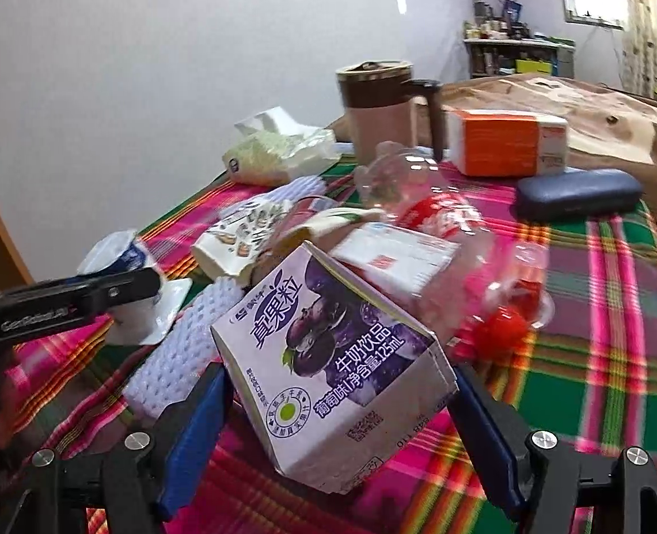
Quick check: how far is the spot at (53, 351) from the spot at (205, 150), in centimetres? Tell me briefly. approx 117.5 centimeters
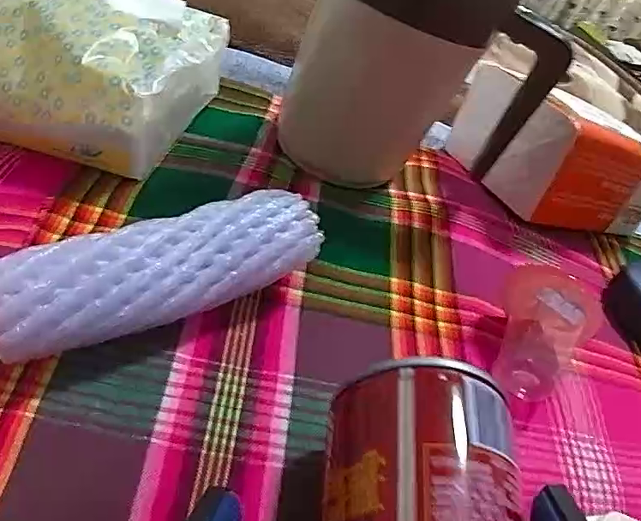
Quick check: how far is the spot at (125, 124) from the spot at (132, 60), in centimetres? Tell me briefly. approx 2.7 centimeters
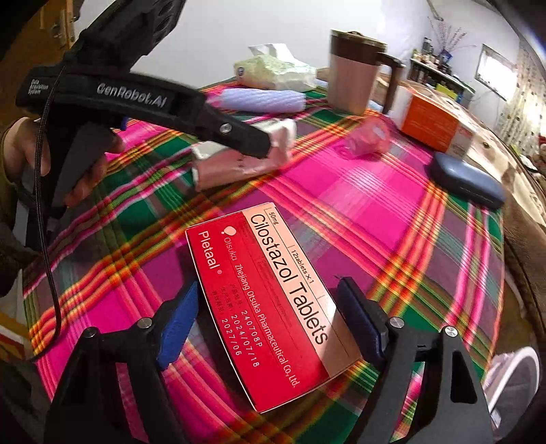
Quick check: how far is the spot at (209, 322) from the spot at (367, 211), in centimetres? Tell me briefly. approx 14.2 centimeters
